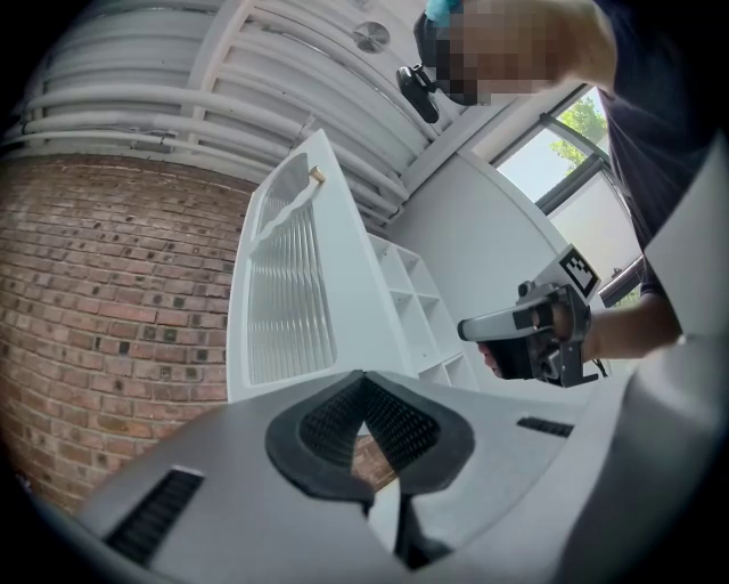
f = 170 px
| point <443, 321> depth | 92.6 centimetres. |
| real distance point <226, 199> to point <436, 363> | 133.4 centimetres. |
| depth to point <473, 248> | 111.5 centimetres. |
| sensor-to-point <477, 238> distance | 109.3 centimetres. |
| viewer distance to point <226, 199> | 74.2 centimetres. |
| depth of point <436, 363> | 62.6 centimetres. |
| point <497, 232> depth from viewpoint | 98.8 centimetres. |
